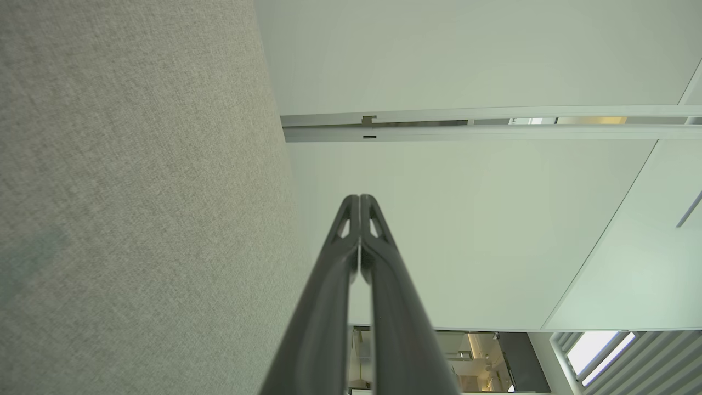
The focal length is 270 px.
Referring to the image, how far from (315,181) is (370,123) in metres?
0.239

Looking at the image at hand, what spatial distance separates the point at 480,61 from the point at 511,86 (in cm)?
9.9

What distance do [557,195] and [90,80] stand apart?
37.63 inches

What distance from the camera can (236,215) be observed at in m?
0.257

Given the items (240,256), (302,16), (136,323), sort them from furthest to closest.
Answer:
(302,16)
(240,256)
(136,323)

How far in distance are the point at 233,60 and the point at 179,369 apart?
0.875 ft

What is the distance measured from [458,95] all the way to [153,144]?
0.628 metres

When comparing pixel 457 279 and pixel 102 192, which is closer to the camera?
pixel 102 192

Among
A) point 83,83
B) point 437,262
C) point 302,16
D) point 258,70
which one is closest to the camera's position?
point 83,83

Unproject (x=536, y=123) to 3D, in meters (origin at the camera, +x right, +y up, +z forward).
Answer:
(0.467, 0.162, 0.670)

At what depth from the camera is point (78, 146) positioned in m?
0.122

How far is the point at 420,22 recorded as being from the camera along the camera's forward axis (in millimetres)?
552

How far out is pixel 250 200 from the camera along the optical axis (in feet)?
0.942

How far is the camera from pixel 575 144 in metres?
0.671

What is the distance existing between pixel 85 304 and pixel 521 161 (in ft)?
2.732

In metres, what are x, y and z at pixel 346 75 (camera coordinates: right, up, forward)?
(-0.013, 0.260, 0.620)

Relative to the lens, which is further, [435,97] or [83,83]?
[435,97]

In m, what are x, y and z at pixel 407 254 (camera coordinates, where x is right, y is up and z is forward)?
(0.188, -0.231, 0.914)

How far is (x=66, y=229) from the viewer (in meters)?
0.117

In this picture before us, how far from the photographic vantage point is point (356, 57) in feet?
1.958

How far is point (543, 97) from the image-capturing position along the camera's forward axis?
62.1cm

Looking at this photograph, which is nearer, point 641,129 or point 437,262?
point 641,129

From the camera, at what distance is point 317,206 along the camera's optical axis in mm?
838
